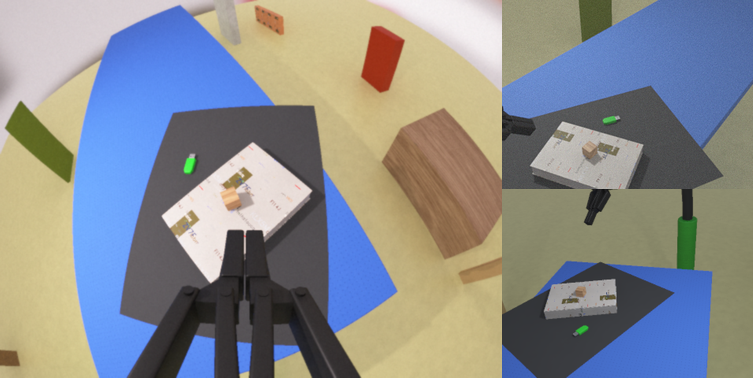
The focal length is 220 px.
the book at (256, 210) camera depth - 33.4cm
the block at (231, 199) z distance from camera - 32.3cm
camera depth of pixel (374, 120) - 155.9cm
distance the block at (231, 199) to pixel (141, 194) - 21.1cm
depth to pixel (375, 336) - 88.5cm
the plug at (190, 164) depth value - 41.8cm
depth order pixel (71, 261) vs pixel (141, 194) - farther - pixel (71, 261)
